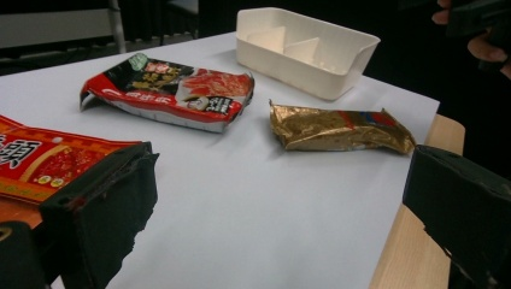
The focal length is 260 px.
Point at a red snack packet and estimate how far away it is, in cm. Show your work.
Location: (180, 94)
Endpoints: (93, 77), (246, 104)
Span in the image = sqrt((246 - 93)^2 + (104 - 77)^2) = 155 px
Actual span ≈ 19.2 cm
Distance = focal length * actual span / span in the image = 260 * 19.2 / 155 = 32.2 cm
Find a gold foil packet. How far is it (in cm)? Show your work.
Location: (309, 129)
Endpoints: (271, 125), (410, 134)
Span in the image = sqrt((410 - 271)^2 + (134 - 125)^2) = 139 px
Actual span ≈ 18.1 cm
Distance = focal length * actual span / span in the image = 260 * 18.1 / 139 = 33.9 cm
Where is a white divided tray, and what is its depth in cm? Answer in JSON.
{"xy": [312, 53], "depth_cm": 52.9}
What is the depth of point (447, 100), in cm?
72.7
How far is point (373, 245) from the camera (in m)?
0.224
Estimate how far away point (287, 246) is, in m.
0.211
